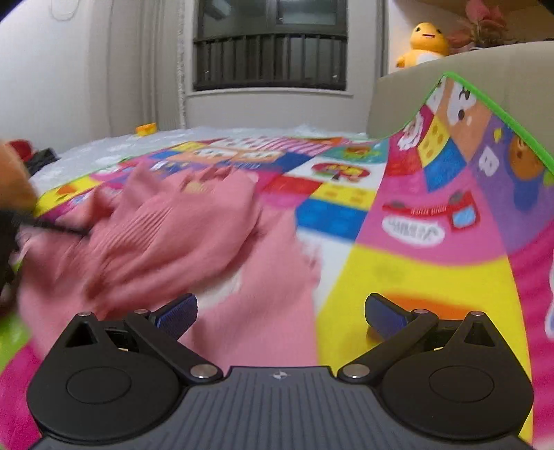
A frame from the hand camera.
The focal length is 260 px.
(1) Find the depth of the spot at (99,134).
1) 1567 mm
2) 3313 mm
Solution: 1
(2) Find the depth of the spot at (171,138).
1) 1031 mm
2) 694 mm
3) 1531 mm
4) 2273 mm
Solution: 1
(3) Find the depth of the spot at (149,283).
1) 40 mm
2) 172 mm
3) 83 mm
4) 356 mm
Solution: 2
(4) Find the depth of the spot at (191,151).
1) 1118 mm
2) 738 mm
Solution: 2
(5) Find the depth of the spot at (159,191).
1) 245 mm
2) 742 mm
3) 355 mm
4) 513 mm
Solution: 1
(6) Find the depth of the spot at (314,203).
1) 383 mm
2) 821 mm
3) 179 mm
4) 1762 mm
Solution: 1
